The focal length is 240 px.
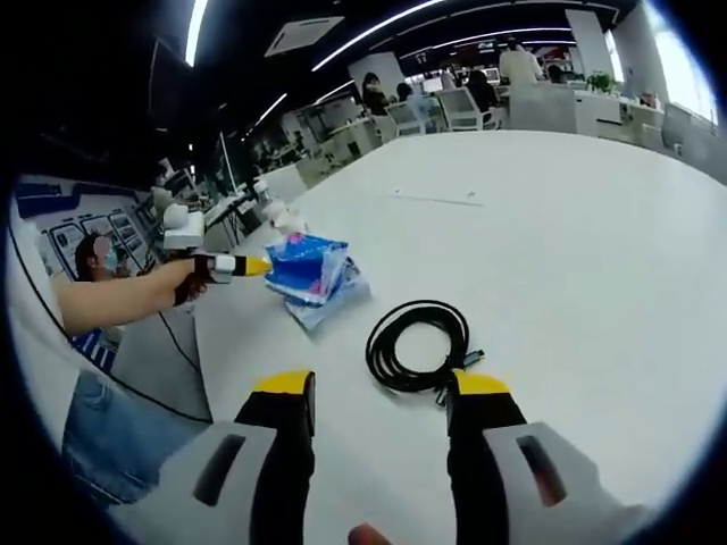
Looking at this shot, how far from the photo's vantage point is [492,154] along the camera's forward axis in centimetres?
56.9

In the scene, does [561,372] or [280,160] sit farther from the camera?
[280,160]

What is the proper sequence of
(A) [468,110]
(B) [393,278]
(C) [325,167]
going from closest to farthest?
(B) [393,278]
(A) [468,110]
(C) [325,167]

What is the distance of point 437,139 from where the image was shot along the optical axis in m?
0.896

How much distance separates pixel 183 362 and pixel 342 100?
576.7cm

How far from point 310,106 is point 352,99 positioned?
0.984m

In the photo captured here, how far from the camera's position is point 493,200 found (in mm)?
397

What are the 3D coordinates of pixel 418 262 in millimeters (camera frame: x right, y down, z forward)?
(62, -5, 348)

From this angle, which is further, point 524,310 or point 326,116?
point 326,116

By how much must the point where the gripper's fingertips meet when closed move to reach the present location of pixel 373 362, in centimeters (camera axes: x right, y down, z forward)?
(-1.4, 4.7, 11.4)

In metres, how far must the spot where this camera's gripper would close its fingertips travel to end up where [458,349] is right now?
0.107

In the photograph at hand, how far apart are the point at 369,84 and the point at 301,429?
388.4cm

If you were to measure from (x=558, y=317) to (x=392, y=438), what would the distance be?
20.6cm

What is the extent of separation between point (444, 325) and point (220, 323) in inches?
18.08

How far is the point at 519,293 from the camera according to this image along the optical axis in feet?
0.785

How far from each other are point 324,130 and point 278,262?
537.9cm

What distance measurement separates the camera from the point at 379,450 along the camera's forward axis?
6.71 inches

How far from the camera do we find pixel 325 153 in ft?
14.790

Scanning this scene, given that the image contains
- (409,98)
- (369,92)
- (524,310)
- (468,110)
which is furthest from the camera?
(369,92)

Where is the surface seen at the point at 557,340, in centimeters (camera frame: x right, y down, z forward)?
(17.9, 7.3, 17.9)

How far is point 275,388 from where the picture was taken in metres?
0.082

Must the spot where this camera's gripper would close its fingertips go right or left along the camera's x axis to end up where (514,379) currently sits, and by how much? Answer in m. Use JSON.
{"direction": "right", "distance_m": 0.114}

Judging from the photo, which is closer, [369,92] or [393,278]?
[393,278]

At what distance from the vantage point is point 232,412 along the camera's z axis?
246 mm

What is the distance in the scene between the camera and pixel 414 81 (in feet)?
9.323

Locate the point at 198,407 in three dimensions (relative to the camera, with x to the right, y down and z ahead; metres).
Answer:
(-0.311, 0.246, 0.277)

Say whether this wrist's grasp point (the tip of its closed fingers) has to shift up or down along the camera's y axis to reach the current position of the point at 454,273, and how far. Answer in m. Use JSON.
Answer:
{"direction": "up", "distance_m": 0.047}
